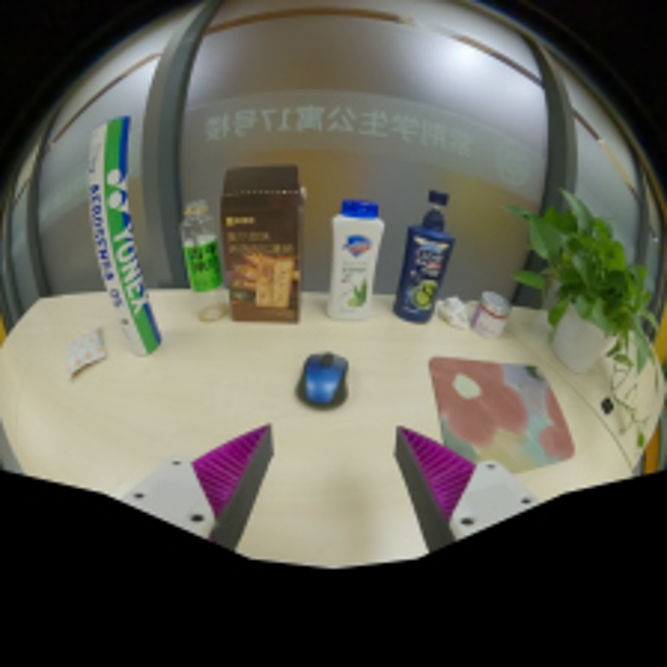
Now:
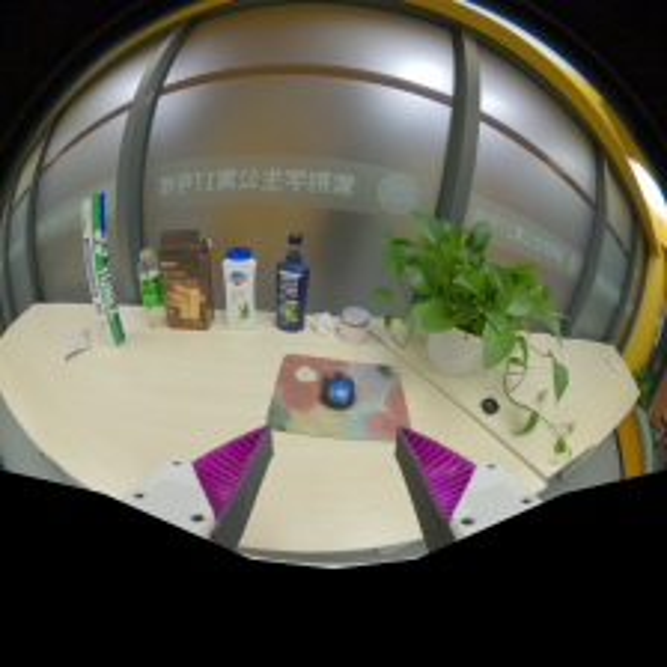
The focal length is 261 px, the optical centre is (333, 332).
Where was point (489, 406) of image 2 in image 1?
[607, 406]
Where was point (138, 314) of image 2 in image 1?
[182, 301]
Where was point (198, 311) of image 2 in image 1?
[286, 294]
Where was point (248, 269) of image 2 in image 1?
[374, 232]
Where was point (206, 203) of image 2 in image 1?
[280, 148]
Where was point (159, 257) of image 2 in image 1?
[222, 211]
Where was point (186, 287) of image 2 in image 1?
[269, 257]
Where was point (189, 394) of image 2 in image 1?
[306, 441]
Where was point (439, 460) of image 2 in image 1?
on the gripper
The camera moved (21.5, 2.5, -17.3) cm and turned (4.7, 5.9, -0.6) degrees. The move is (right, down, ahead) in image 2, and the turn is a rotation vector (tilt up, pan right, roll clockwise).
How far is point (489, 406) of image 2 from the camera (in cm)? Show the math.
In image 1: (607, 406)
Lens distortion: too large to triangulate
Depth by eye ≈ 48.4 cm
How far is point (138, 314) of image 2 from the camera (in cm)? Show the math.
In image 1: (182, 301)
Lens distortion: too large to triangulate
Depth by eye ≈ 62.8 cm
